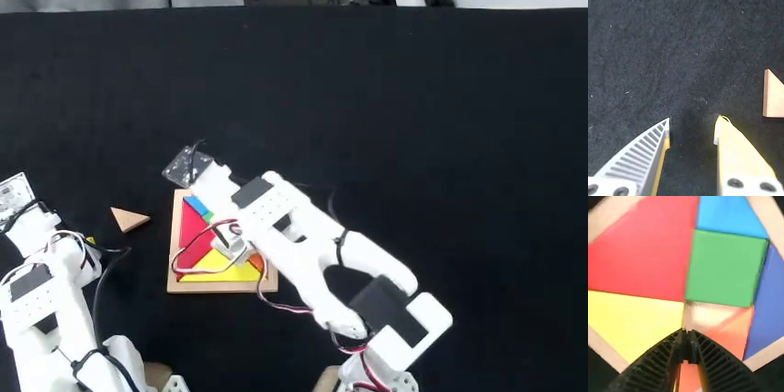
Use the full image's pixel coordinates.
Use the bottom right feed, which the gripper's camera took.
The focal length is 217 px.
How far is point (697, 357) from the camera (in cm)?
11.4
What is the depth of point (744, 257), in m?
0.112
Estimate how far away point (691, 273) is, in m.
0.115
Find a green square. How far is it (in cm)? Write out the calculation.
Pixel: (725, 268)
Opposite edges: (720, 303), (730, 234)
Apparent span = √((730 - 720)² + (303 - 234)²) = 70 px
Actual span ≈ 3.7 cm
Distance = focal length × actual span / apparent span = 217 × 3.7 / 70 = 11.5 cm
